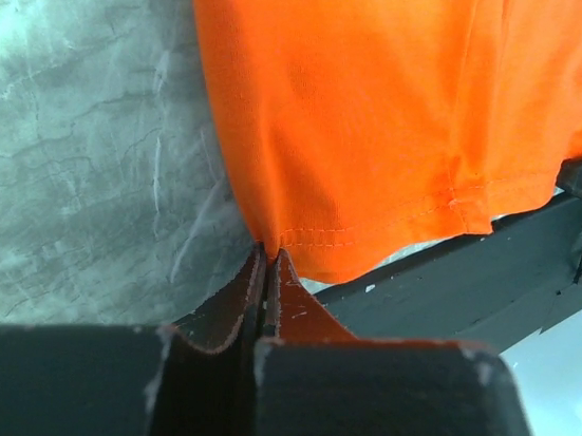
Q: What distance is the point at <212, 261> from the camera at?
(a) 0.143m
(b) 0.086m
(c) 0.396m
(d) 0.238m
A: (a) 0.143m
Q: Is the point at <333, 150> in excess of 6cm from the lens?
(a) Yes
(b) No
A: (a) Yes
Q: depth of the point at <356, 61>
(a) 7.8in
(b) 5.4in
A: (b) 5.4in
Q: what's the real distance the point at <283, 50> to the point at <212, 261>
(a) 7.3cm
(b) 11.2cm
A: (a) 7.3cm
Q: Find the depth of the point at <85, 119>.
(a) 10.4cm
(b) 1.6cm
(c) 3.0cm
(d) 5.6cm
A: (a) 10.4cm
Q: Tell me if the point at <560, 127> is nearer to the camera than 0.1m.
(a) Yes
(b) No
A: (b) No
